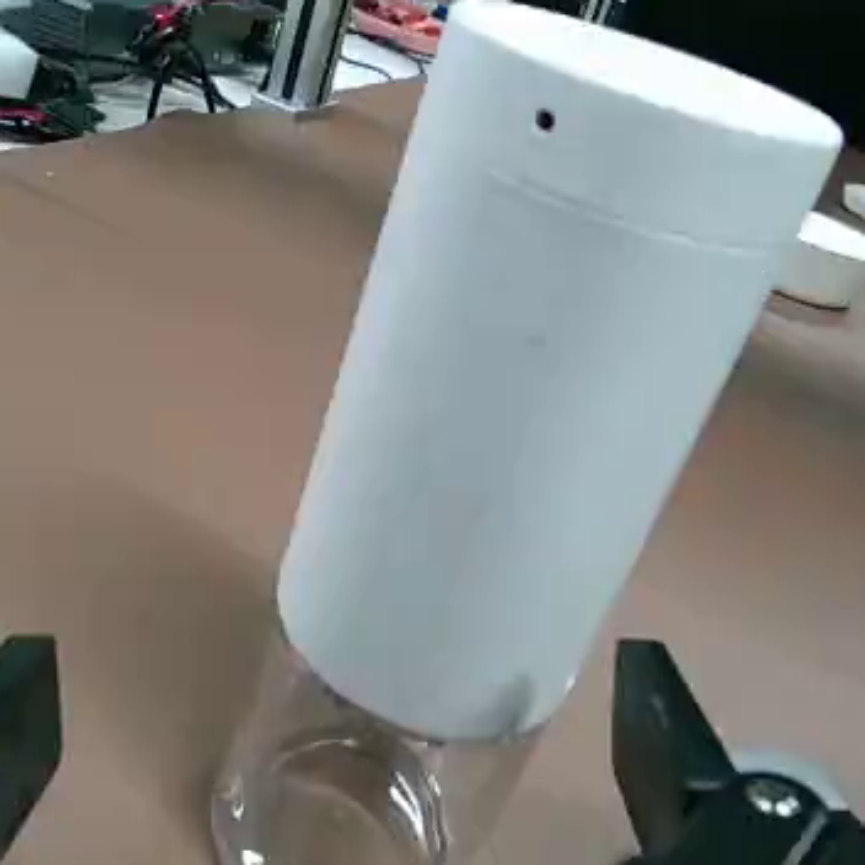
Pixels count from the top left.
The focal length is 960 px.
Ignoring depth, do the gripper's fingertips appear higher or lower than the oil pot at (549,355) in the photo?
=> lower
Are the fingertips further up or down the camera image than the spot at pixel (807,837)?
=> up
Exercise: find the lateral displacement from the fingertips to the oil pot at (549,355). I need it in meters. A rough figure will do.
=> right: 0.03 m
